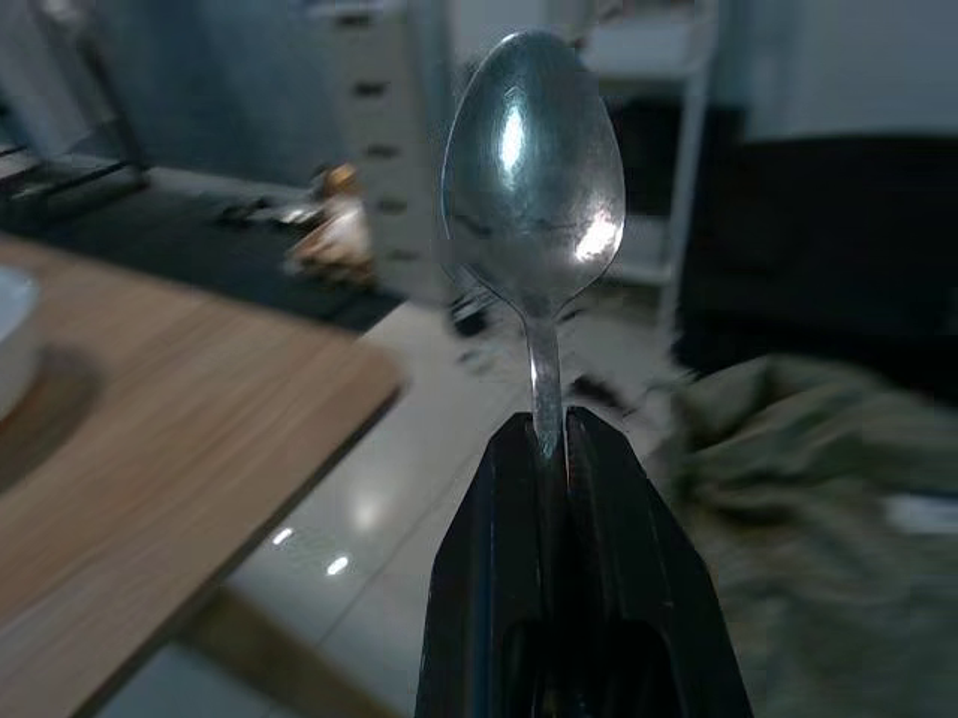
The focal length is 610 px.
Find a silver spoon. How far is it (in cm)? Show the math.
Position in the image: (533, 187)
Edges: (461, 262), (609, 262)
Size in pixels = 609 − 461 = 148 px
Real size ≈ 3.1 cm
Depth = focal length × real size ÷ size in pixels = 610 × 3.1 ÷ 148 = 12.8 cm
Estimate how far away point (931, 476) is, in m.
0.497
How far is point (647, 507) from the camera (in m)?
0.077
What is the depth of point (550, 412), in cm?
10.4
